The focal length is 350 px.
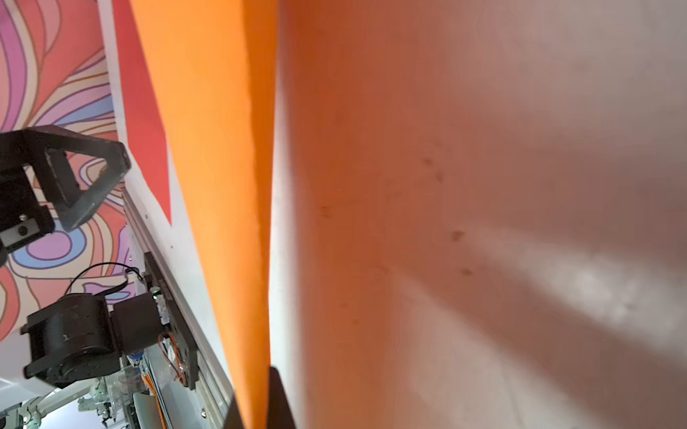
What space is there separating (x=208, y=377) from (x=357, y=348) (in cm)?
26.9

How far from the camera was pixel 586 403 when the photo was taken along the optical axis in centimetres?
9.4

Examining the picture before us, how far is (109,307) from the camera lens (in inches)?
26.98

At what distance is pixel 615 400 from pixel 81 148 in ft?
0.803

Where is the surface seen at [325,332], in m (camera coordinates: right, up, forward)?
(-0.010, -0.051, 0.169)

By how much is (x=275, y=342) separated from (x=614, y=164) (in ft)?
0.599

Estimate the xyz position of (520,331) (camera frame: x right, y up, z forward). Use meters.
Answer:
(0.042, -0.027, 0.101)

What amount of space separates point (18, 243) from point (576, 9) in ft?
0.913

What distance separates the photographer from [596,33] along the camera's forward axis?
73 millimetres

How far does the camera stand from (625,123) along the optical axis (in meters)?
0.074

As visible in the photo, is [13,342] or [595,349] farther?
[13,342]

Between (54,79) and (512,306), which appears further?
(54,79)

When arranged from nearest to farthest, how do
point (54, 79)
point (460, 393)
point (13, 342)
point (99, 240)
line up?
point (460, 393) → point (13, 342) → point (54, 79) → point (99, 240)

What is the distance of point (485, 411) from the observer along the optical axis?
4.50 inches

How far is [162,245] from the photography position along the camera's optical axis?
41.5 centimetres

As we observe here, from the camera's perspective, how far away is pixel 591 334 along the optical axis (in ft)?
0.294

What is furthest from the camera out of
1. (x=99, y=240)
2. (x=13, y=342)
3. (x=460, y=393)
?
(x=99, y=240)

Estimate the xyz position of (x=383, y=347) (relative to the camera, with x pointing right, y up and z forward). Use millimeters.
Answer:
(13, -46, 141)

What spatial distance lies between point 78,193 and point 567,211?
0.832 feet

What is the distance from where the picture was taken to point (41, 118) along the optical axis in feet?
1.596

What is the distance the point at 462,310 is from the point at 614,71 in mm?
64

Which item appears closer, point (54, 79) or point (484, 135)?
point (484, 135)

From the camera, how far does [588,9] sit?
0.238ft
